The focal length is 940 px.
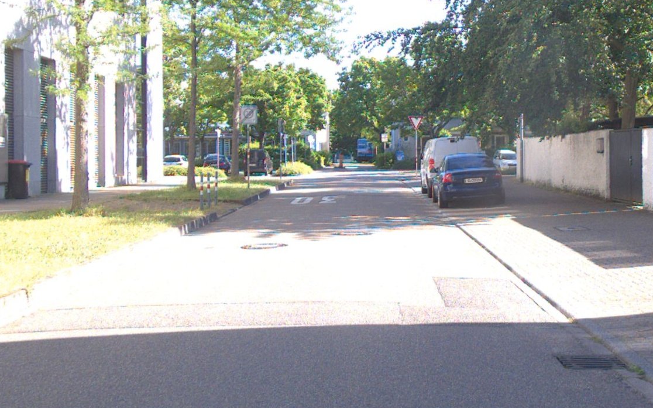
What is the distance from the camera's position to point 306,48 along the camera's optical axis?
4494 cm

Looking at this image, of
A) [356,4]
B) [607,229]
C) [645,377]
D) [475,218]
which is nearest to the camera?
[645,377]

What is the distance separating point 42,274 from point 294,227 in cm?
875

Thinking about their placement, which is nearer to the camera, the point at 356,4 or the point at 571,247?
the point at 571,247

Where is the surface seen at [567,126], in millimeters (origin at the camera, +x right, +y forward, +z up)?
(7862, 30227, 2408)

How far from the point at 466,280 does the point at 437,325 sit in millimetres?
3075

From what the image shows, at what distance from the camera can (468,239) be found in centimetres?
1686

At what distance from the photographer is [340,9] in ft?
140

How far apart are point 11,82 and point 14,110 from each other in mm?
834

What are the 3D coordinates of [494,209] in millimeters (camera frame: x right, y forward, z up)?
(4337, 24199, -144)

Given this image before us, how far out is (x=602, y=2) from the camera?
22502 mm

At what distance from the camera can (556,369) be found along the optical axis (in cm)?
681

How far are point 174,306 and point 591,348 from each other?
4.31 metres

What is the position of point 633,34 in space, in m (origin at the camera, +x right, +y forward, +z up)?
(7.92, 23.68, 4.14)

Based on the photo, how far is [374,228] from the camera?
19044mm

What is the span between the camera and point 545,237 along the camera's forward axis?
16.3 meters

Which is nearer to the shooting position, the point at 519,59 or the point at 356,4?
the point at 519,59

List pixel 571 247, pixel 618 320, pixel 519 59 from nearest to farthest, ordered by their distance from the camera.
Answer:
pixel 618 320 < pixel 571 247 < pixel 519 59

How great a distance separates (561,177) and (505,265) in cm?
1852

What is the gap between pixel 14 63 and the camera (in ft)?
95.1

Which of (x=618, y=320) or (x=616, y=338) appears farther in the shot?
(x=618, y=320)

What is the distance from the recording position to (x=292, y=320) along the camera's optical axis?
348 inches

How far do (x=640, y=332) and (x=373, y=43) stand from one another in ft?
53.5
